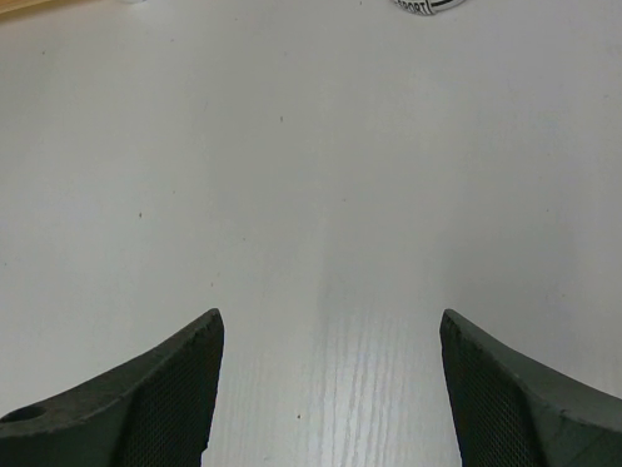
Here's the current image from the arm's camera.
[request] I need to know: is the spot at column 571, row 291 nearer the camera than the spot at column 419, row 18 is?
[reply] Yes.
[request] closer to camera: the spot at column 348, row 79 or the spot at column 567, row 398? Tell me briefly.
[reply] That would be the spot at column 567, row 398.
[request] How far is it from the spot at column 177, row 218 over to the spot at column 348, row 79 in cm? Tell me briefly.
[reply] I get 14.1cm.
